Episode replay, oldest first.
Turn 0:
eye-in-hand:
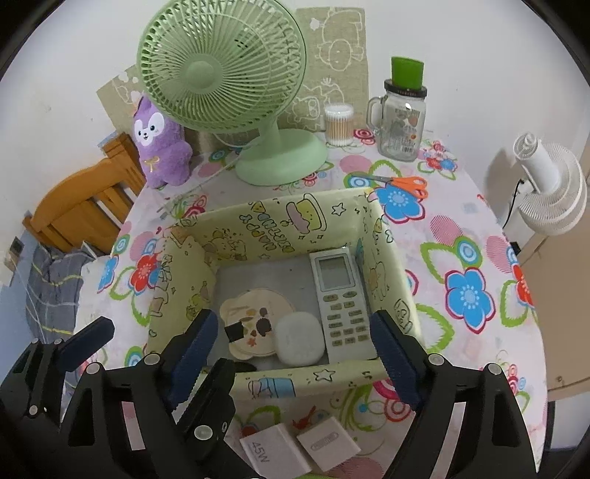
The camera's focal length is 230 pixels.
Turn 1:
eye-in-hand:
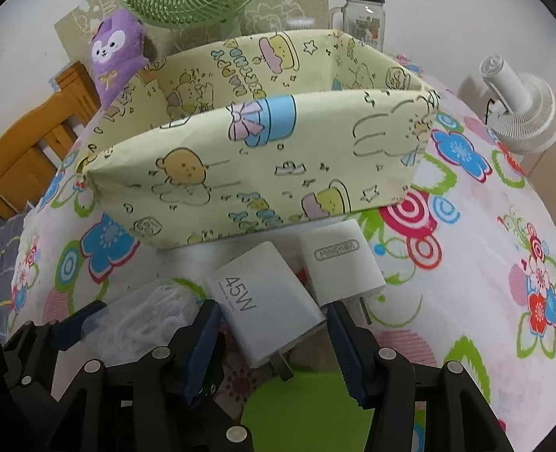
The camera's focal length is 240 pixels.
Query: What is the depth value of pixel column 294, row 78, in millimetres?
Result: About 206 millimetres from the camera.
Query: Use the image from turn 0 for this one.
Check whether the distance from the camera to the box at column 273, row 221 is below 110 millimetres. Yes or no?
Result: no
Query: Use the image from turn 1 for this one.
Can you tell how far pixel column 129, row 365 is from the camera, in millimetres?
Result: Around 64 millimetres.
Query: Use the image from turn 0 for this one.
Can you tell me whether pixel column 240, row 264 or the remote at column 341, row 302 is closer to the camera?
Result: It looks like the remote at column 341, row 302 is nearer.
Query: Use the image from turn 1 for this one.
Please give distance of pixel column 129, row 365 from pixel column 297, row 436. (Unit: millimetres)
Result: Close to 93 millimetres.
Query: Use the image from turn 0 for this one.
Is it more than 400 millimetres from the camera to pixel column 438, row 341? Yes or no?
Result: no
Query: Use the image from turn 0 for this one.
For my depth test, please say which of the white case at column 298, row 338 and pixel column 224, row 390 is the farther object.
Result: The white case at column 298, row 338, by depth.
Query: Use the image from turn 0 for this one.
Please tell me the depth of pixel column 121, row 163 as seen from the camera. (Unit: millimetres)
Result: Approximately 415 millimetres.
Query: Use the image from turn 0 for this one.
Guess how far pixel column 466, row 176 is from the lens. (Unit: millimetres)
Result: Close to 313 millimetres.
